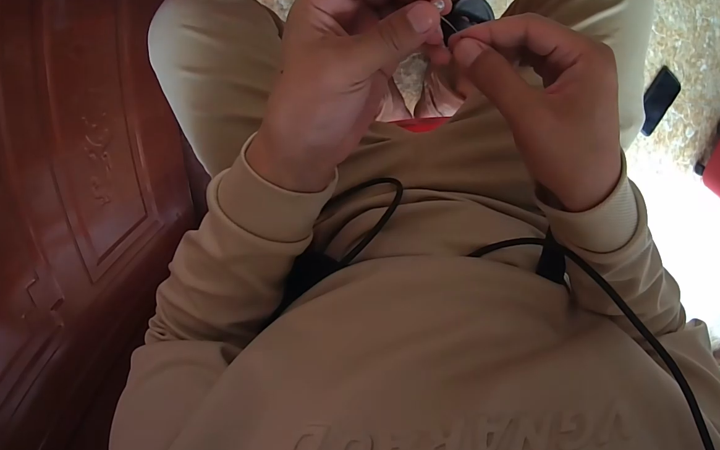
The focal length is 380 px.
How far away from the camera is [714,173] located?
659 millimetres

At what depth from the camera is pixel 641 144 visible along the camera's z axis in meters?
0.737

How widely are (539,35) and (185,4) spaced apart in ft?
1.186

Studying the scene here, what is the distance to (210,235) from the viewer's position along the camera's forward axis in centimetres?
24.0

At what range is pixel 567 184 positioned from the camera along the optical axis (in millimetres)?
176

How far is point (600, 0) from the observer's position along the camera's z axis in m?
0.270

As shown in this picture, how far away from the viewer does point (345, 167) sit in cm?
39.0

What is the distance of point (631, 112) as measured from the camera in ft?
1.017

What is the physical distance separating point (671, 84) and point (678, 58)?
0.244 ft

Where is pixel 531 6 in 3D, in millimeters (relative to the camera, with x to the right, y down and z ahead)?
(180, -235, 328)

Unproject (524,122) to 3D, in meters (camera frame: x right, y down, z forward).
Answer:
(0.080, -0.049, 0.167)

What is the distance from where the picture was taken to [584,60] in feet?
0.501

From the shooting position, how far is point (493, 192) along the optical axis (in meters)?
0.332

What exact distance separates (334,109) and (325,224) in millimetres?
192

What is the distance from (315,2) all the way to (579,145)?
0.515 ft

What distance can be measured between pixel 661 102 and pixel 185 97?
0.979 m

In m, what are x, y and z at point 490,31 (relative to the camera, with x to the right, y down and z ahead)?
(0.067, -0.102, 0.173)
